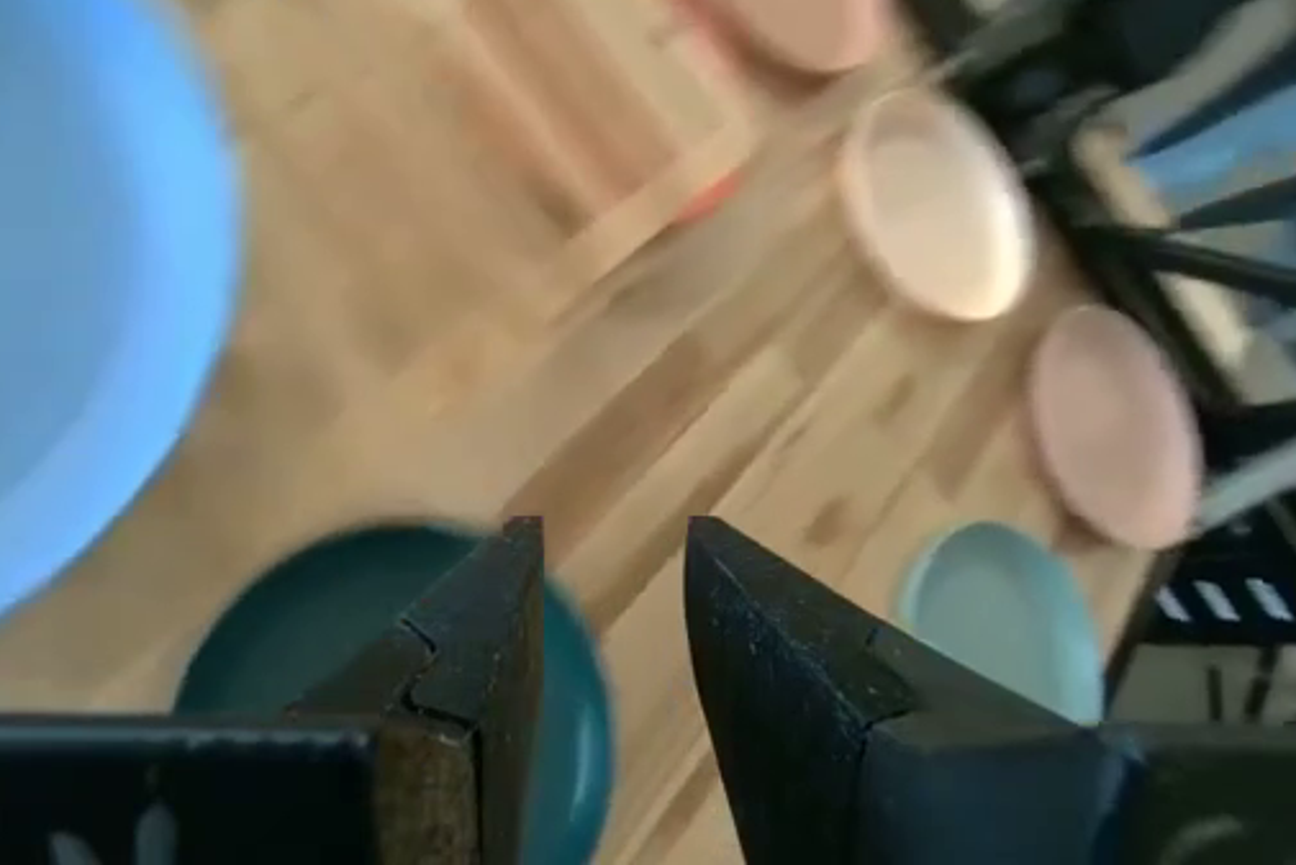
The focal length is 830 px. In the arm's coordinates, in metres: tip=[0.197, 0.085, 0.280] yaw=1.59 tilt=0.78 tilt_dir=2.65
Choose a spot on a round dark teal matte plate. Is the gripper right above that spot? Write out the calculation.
Round dark teal matte plate: at (324, 604)
Spot straight below the gripper: (285, 640)
Offset right in the image ≈ 0.015 m
Offset up in the image ≈ 0.016 m
Image right, in the arm's axes = (cos(yaw), sin(yaw)) = (cos(1.59), sin(1.59)) = (-0.019, 1.000)
Image up, in the arm's axes = (-sin(yaw), cos(yaw)) = (-1.000, -0.019)
Move = offset right × image right + offset up × image up = 0.015 × (-0.019, 1.000) + 0.016 × (-1.000, -0.019) = (-0.016, 0.015) m
Target = tip + move = (0.197, 0.085) + (-0.016, 0.015) = (0.181, 0.100) m
Length of the move = √((-0.016)² + 0.015²) = 0.022 m
Lined up (within 0.02 m)? 0.022 ≥ 0.02, so no
